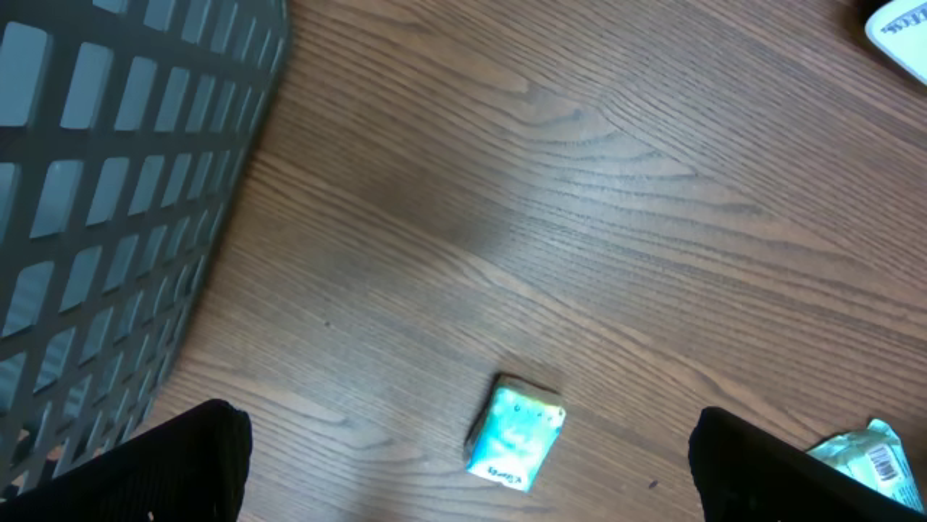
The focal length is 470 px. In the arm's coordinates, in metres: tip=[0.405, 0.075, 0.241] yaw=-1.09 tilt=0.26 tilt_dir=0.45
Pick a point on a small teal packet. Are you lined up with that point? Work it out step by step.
Small teal packet: at (519, 422)
Going straight down, the gripper lands at: (462, 241)
Gap right in the image ≈ 0.041 m
Gap up in the image ≈ -0.126 m
Image right, in the arm's axes = (cos(yaw), sin(yaw)) = (cos(-1.09), sin(-1.09)) = (0.462, -0.887)
Image up, in the arm's axes = (-sin(yaw), cos(yaw)) = (0.887, 0.462)
Move = gap right × image right + gap up × image up = 0.041 × (0.462, -0.887) + (-0.126) × (0.887, 0.462) = (-0.093, -0.095) m
Goal = tip + move = (0.405, 0.075) + (-0.093, -0.095) = (0.312, -0.020) m
Length of the move = √((-0.093)² + (-0.095)²) = 0.133 m
Lined up (within 0.02 m)? 0.133 ≥ 0.02, so no
